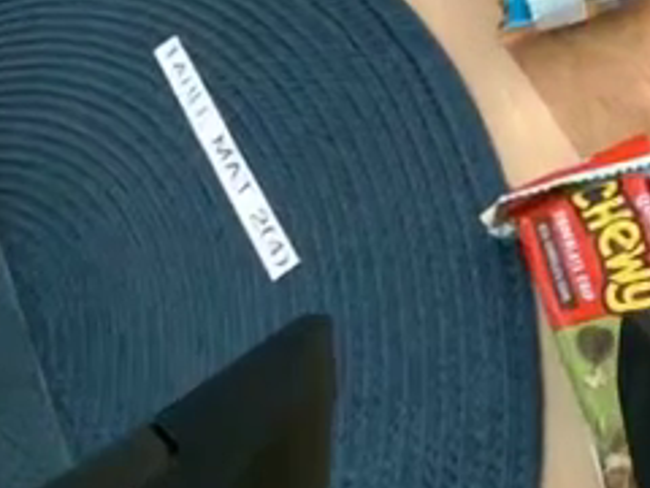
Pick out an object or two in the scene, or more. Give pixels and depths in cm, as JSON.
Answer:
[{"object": "red-ended bar", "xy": [608, 258], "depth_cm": 19.1}]

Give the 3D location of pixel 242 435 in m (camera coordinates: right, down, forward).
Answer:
(-0.007, 0.016, 0.074)

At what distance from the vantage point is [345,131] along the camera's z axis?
24.9 centimetres

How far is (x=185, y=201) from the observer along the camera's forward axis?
0.267 meters

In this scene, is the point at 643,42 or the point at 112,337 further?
the point at 112,337

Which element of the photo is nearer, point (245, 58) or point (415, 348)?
point (415, 348)

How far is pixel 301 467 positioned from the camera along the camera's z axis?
8.9cm

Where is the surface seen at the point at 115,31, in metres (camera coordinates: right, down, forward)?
(-0.071, -0.073, 0.305)

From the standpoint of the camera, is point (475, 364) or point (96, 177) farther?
point (96, 177)

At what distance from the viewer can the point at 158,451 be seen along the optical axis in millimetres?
72

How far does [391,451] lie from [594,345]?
5.7 cm

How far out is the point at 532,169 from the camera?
0.221 meters

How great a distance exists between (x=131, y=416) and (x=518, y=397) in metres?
0.109

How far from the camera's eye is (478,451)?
0.667ft

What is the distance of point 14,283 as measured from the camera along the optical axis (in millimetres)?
285

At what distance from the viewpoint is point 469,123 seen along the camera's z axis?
233mm

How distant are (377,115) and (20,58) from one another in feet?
0.486

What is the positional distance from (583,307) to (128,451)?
0.136 meters
